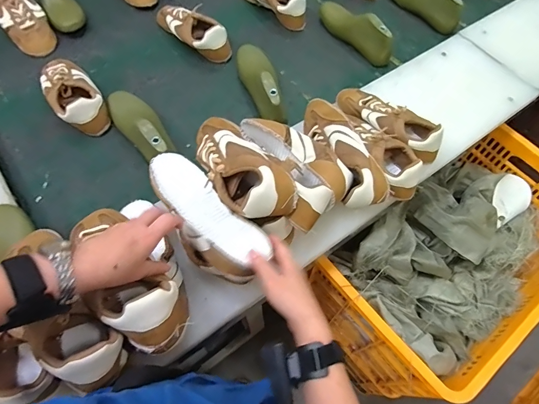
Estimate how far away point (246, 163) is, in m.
0.48
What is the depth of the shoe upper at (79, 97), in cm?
72.4
